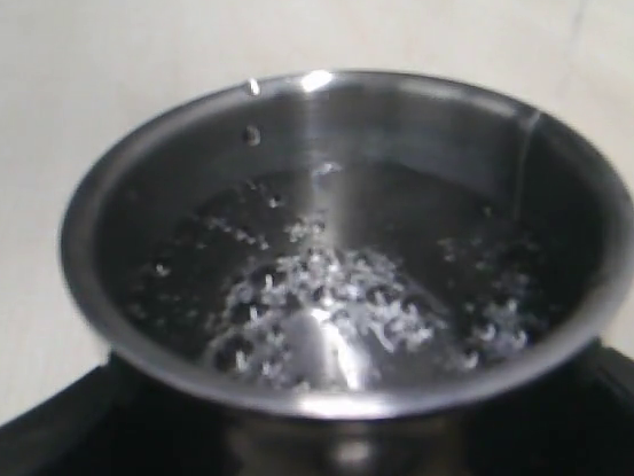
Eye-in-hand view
**Compared with the spot at pixel (29, 279), is the cup at pixel (341, 99) closer to the camera? Yes or no?**
Yes

**Quick check: how far is the spot at pixel (30, 270) from the cup at pixel (341, 99) in inches?**
Roughly 5.0 inches

**What's the range from the camera to the spot at pixel (6, 209) in inches?**
Roughly 8.9 inches

**depth of the spot at pixel (131, 8)
I need it in inches.**
Roughly 16.0 inches

**For this image, determine the depth of the spot at pixel (32, 242). I need it in inches.**
Roughly 8.2 inches

